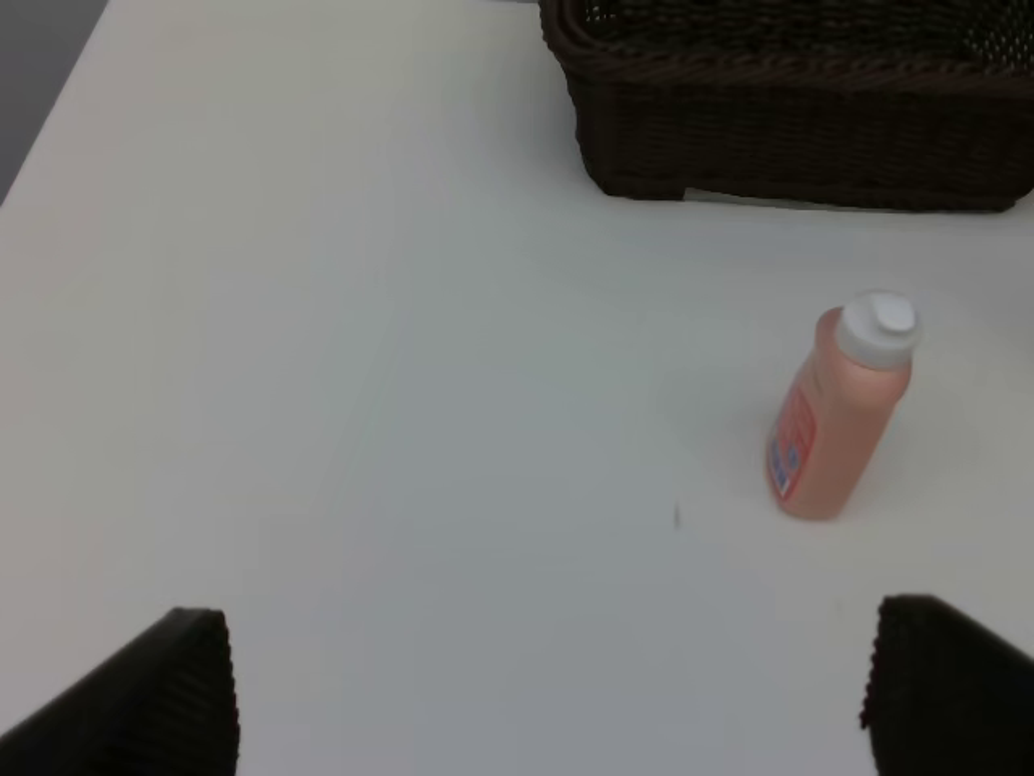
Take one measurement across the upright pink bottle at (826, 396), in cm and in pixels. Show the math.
Actual span ~ 3.9 cm
Edges: (793, 382), (887, 423)
Span in the image = sqrt((887 - 793)**2 + (423 - 382)**2) = 103 px
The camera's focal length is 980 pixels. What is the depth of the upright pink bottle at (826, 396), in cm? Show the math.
Distance = focal length * actual span / span in the image = 980 * 3.9 / 103 = 37.1 cm
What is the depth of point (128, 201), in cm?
52.1
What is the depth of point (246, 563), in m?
0.395
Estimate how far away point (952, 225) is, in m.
0.525
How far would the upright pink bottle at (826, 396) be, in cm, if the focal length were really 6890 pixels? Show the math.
Distance = focal length * actual span / span in the image = 6890 * 3.9 / 103 = 260.9 cm
